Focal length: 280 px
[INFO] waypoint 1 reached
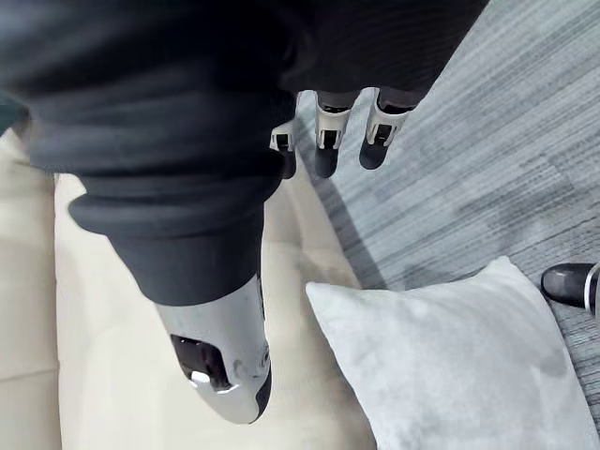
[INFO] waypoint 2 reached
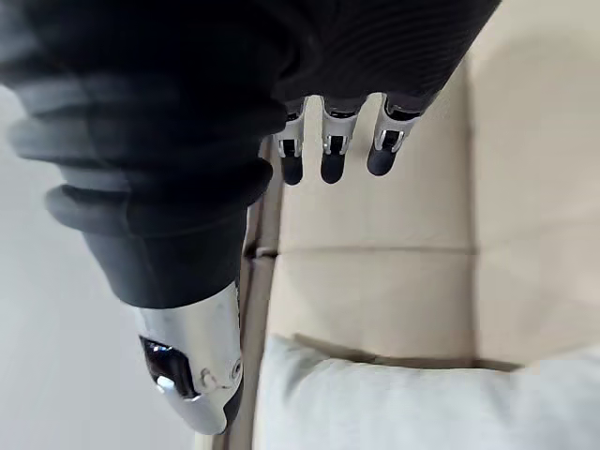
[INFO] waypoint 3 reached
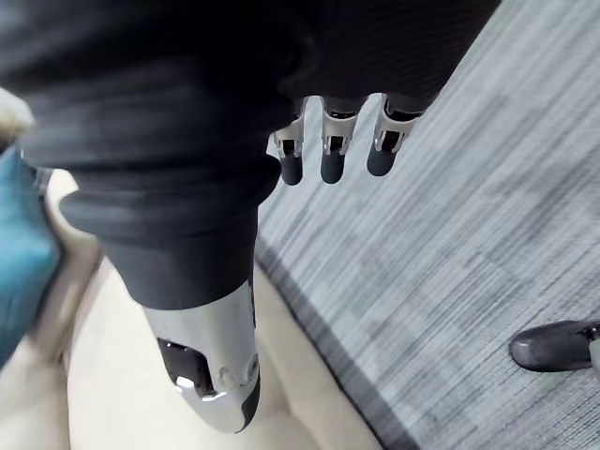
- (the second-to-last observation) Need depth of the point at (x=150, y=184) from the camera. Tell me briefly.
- Approximately 0.051 metres.
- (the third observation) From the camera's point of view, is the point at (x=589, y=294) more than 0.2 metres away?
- yes
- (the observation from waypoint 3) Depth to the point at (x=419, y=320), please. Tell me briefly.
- The depth is 0.566 metres.
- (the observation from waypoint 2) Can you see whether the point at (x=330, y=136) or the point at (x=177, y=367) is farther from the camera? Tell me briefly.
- The more distant is the point at (x=330, y=136).
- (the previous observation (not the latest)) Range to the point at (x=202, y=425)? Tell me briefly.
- About 0.087 metres.
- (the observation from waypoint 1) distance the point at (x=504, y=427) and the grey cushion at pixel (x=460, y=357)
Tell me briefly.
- Around 0.065 metres.
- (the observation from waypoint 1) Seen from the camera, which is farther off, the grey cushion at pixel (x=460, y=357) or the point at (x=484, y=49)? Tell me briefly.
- The farther one is the point at (x=484, y=49).
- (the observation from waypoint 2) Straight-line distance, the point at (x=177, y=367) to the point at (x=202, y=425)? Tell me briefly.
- Close to 0.029 metres.
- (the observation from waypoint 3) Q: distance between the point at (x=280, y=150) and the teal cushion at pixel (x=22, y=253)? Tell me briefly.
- Somewhere around 0.772 metres.
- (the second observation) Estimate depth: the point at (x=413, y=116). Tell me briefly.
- That's 0.136 metres.
